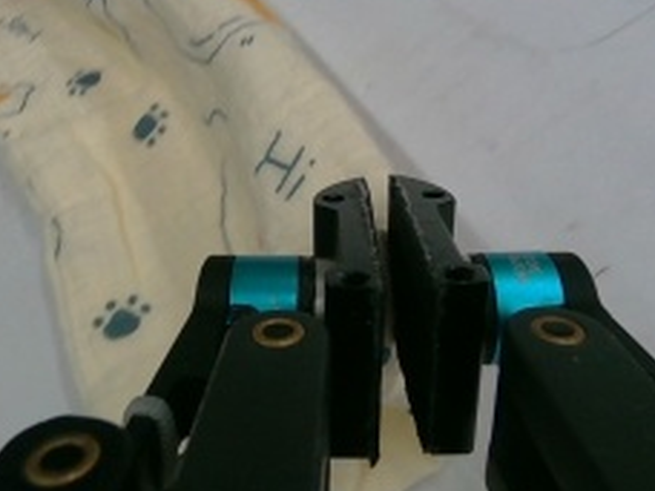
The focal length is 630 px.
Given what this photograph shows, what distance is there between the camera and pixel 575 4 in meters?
0.203

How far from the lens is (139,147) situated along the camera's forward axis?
0.726 feet

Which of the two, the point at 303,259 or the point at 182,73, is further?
the point at 182,73

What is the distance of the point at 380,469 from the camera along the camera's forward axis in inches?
5.83

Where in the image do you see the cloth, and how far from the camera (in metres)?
(122, 153), 0.223 metres

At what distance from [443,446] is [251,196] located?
0.114 metres

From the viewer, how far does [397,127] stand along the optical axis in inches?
7.81

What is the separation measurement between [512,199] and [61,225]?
14.6 cm

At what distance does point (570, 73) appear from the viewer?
191 mm

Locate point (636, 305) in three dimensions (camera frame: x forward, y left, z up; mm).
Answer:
(153, -74, -14)

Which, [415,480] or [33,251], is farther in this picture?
[33,251]

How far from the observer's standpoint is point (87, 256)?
7.90 inches

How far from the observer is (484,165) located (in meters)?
0.183

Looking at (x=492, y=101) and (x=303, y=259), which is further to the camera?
(x=492, y=101)

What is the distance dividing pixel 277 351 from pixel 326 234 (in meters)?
0.044

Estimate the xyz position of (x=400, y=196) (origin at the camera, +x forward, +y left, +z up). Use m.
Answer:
(0.107, -0.012, 0.008)

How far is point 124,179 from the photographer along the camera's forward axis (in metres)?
0.217

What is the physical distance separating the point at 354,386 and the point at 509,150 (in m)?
0.123
